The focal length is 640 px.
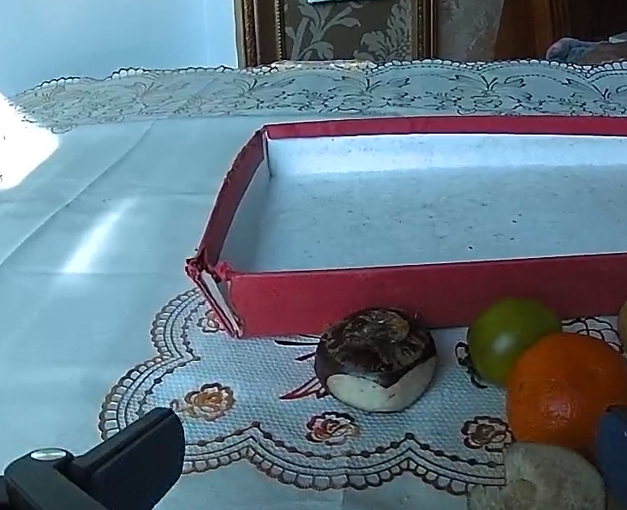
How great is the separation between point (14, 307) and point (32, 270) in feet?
0.12

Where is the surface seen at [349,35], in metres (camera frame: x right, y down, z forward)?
(0.054, -0.368, 1.036)

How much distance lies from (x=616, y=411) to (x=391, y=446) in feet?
0.31

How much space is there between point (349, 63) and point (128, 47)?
1.244 feet

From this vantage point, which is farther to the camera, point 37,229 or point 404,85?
point 404,85

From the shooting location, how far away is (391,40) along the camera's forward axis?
1.09 meters

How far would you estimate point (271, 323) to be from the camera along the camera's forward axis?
9.60 inches

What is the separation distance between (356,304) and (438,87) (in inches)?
16.83

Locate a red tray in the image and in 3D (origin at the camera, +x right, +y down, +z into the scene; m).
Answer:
[552, 280], at (0.091, 0.010, 0.234)

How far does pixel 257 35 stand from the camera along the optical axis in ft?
3.05

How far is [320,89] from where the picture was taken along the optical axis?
61.9 centimetres

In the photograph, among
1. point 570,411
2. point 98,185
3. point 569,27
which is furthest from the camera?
point 569,27

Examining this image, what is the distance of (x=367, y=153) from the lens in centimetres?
40.4

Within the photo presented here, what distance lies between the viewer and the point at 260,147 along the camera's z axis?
0.39 meters

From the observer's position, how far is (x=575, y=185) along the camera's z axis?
1.213 ft

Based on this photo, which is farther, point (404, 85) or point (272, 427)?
point (404, 85)

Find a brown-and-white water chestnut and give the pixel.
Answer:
[377,369]

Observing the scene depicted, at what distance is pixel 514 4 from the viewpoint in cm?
122.7

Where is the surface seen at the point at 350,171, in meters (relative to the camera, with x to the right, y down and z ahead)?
(0.023, -0.053, 0.407)
